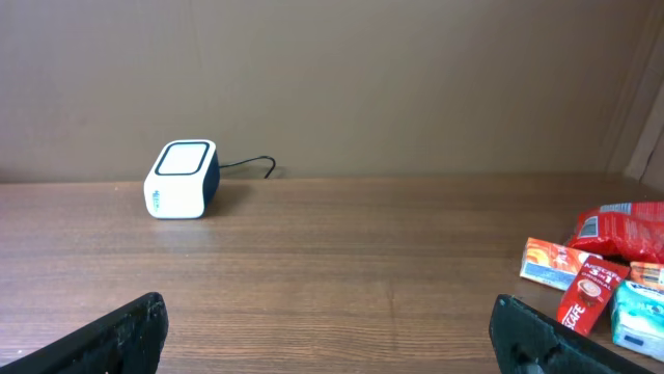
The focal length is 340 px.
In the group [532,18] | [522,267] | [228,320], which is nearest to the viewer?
[228,320]

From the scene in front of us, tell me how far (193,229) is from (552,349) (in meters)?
0.48

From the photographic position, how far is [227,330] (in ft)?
1.04

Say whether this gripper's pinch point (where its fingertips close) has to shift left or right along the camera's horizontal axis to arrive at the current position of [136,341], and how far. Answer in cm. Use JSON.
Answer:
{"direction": "left", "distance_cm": 4.6}

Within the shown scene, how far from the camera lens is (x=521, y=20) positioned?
1.712 ft

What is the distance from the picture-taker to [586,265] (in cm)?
34.3

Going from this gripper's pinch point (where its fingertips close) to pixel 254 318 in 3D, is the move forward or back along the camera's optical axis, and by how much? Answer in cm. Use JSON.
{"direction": "forward", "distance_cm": 23.7}

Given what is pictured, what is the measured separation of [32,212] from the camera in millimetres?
545

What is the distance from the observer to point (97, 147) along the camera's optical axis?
24.82 inches

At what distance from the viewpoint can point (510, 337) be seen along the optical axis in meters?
0.09

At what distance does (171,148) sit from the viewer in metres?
0.55

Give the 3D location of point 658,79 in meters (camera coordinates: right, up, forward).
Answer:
(0.545, 0.176, 0.553)

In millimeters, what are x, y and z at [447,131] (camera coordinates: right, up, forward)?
(213, 98, 602)

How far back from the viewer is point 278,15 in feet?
1.73

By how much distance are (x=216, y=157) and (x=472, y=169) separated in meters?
0.46

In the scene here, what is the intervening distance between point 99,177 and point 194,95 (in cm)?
27.0

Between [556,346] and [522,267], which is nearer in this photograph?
[556,346]

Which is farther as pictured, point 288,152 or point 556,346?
point 288,152

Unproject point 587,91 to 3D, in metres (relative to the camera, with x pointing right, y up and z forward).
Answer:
(0.440, 0.160, 0.565)

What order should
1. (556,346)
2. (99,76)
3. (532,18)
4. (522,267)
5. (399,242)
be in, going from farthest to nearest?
(99,76), (532,18), (399,242), (522,267), (556,346)

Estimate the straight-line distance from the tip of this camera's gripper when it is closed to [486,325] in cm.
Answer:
28.4

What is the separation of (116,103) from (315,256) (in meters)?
0.46

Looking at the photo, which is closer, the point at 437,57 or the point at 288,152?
the point at 437,57

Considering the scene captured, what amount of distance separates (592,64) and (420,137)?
296 mm

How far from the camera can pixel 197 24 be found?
21.02 inches

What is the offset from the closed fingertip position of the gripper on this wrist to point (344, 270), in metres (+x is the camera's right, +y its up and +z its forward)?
(0.019, -0.064, 0.299)

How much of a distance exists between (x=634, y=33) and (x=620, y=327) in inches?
19.18
